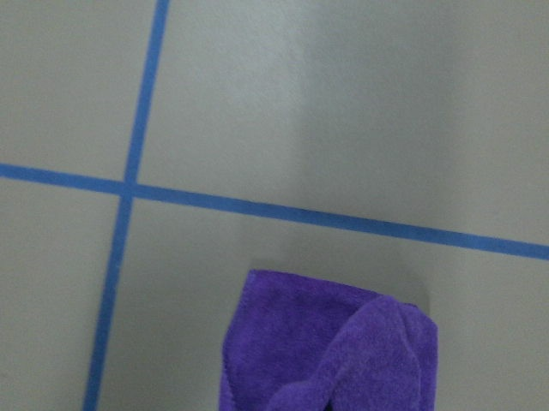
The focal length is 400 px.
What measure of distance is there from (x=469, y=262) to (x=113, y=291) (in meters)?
0.25

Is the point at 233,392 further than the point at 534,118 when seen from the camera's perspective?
No

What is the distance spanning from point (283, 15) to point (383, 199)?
156 millimetres

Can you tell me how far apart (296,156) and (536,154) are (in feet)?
0.57

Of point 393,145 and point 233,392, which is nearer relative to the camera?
point 233,392

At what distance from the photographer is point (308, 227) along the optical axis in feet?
0.92

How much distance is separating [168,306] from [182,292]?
1.4 cm

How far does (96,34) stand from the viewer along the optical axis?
29.6cm

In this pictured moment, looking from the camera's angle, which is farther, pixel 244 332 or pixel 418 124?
pixel 418 124

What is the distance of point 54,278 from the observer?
0.28 meters

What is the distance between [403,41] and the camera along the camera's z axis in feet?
0.97

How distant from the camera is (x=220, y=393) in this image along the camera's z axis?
265mm

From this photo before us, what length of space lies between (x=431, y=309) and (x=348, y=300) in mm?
61

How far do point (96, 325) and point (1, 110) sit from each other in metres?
0.17

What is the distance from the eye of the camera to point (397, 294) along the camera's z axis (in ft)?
0.90

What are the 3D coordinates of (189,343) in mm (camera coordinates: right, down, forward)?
(-59, 96, 273)

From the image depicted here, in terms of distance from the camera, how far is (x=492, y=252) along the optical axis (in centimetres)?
27.8

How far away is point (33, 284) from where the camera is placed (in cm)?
27.7

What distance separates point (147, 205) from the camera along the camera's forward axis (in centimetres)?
28.2

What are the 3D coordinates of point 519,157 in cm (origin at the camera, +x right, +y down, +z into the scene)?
(17.5, -3.3, 28.5)

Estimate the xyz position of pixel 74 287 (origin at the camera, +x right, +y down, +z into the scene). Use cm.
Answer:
(-14.1, 5.8, 27.7)
